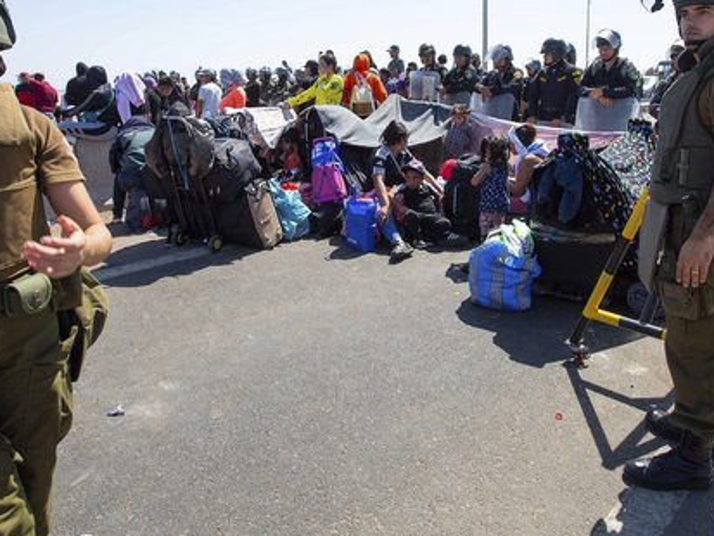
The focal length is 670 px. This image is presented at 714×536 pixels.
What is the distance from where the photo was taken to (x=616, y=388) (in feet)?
12.6

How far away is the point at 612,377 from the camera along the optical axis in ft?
13.0

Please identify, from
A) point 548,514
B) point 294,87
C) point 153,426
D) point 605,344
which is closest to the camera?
point 548,514

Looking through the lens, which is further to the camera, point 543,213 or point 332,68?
point 332,68

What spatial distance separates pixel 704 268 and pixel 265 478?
6.51ft

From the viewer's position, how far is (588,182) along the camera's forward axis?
4941 mm

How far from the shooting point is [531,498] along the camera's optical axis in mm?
2887

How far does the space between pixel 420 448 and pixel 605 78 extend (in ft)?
21.8

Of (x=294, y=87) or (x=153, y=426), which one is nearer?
(x=153, y=426)

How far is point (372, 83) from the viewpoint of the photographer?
10488 mm

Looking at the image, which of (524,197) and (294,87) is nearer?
(524,197)

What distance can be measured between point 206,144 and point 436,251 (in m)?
2.56

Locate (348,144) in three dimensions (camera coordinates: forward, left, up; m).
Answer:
(8.09, 0.11, 1.50)

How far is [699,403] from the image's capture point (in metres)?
2.89

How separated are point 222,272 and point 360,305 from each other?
63.2 inches

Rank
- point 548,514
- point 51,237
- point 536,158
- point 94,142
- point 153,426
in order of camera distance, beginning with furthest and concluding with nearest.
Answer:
point 94,142
point 536,158
point 153,426
point 548,514
point 51,237

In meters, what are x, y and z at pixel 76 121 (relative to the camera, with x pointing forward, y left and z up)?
(9.37, 4.06, 2.12)

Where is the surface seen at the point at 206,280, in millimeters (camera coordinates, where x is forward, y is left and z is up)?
(5910, 1342, -113)

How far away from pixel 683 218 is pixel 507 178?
401 cm

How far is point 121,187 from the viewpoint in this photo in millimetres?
8264

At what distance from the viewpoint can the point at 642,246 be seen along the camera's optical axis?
3039 mm

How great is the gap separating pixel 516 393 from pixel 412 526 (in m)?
1.29

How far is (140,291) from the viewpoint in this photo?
5620 mm
